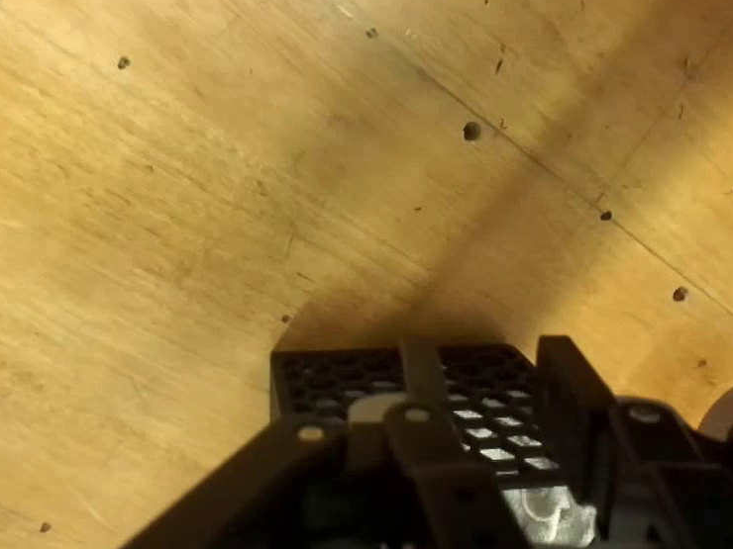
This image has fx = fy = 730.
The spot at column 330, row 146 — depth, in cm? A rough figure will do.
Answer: 35
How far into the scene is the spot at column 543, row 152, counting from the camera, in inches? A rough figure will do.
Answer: 15
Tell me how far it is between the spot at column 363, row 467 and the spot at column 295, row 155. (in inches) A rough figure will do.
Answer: 10
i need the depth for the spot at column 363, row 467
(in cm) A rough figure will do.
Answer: 11
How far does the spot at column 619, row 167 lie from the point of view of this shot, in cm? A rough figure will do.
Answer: 38
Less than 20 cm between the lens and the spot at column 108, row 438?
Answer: no
